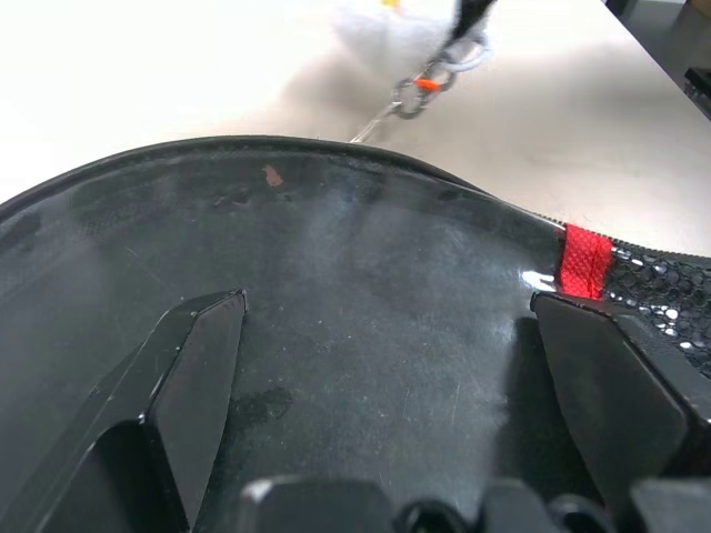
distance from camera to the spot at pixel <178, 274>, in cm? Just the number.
11.3

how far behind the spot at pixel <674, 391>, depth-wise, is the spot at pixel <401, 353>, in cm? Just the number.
4.0

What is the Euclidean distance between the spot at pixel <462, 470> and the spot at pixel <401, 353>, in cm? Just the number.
2.7

